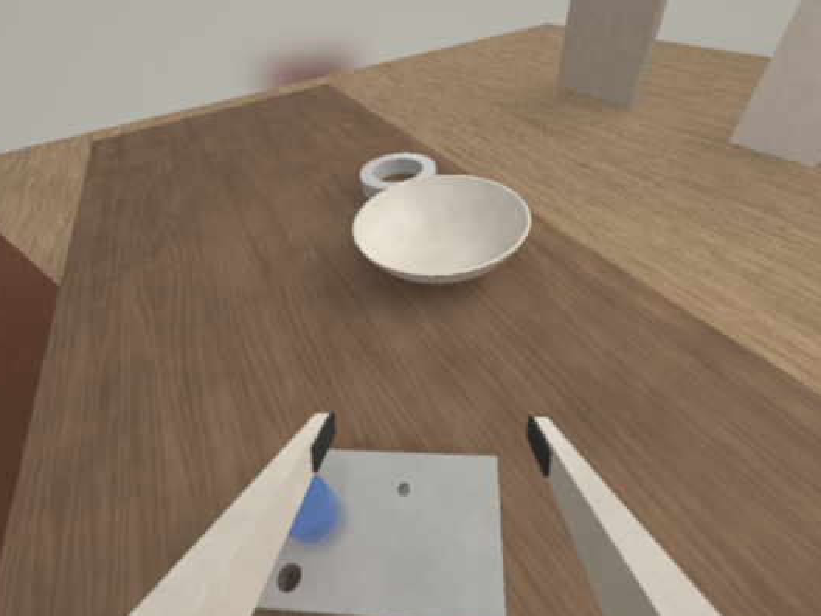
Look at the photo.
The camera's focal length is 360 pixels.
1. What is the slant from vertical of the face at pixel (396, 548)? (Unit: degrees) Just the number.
90
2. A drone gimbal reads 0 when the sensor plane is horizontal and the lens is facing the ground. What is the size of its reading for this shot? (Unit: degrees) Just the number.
44
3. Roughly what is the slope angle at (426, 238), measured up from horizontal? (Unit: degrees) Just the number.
1
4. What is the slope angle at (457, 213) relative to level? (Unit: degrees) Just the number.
32
